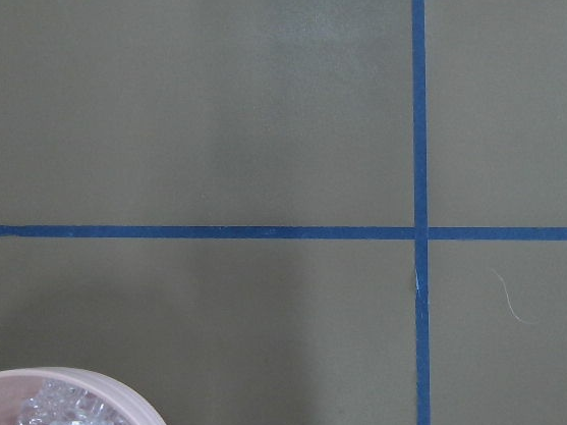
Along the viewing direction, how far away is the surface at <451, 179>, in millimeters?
The depth is 376mm.
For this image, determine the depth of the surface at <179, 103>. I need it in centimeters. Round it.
The camera is 40cm from the surface at <179, 103>.
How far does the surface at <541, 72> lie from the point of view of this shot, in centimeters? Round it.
Roughly 38cm from the viewpoint.
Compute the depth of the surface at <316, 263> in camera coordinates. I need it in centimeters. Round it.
Roughly 38cm.
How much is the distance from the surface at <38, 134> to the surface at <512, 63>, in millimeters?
It comes to 404mm.
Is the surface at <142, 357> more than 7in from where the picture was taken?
Yes
